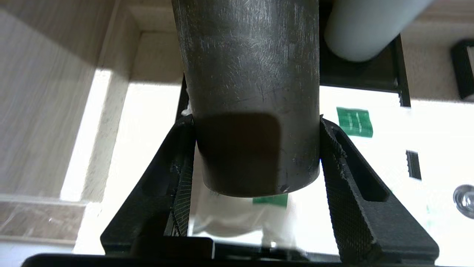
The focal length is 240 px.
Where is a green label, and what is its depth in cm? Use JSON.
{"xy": [354, 119], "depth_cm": 21.5}
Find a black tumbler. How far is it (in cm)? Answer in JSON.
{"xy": [249, 40], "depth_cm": 9.1}
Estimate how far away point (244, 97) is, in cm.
9.7
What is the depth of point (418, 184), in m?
0.20
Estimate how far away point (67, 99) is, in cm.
21.8
